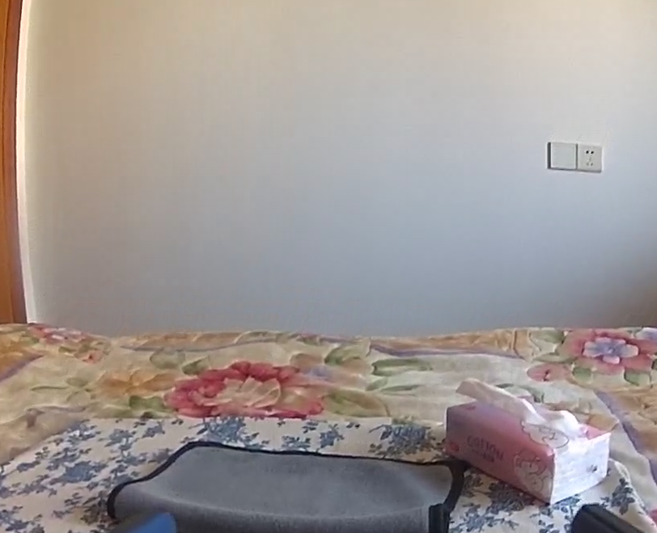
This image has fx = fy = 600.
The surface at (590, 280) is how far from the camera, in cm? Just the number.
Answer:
177
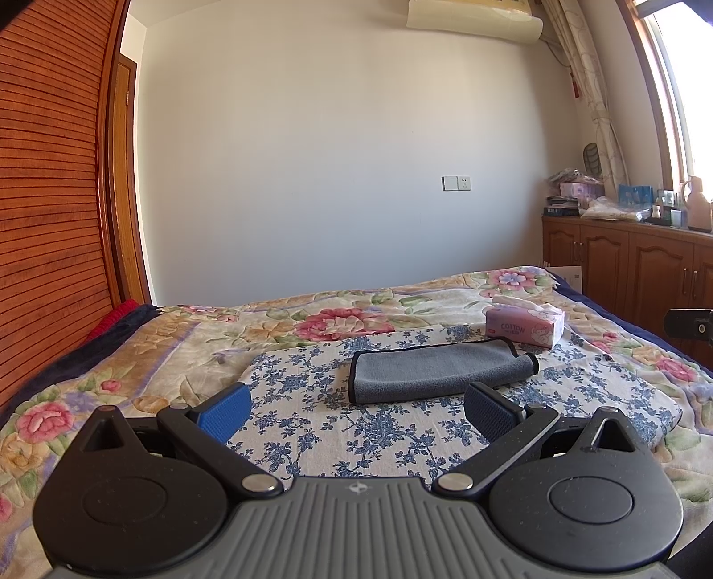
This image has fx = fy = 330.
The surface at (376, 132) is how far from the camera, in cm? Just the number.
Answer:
169
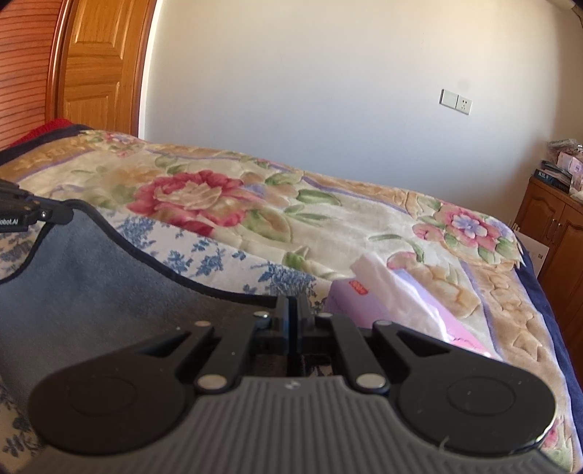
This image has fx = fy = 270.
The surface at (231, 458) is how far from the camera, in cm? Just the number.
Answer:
3
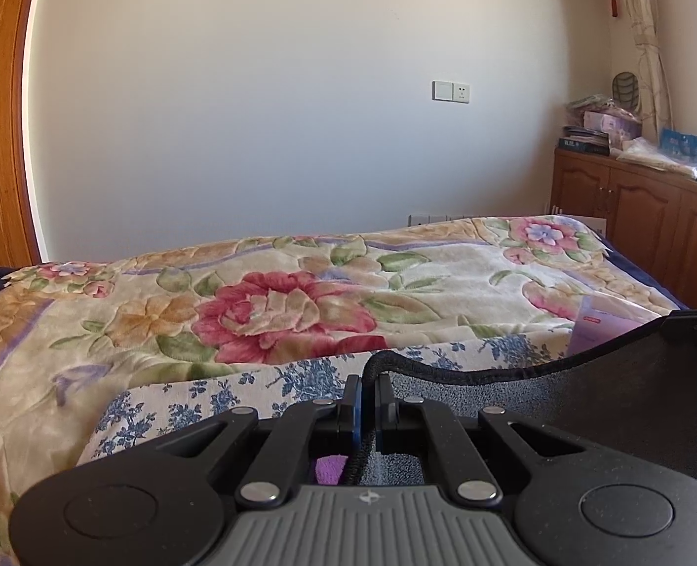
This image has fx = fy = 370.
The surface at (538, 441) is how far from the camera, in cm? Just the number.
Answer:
8
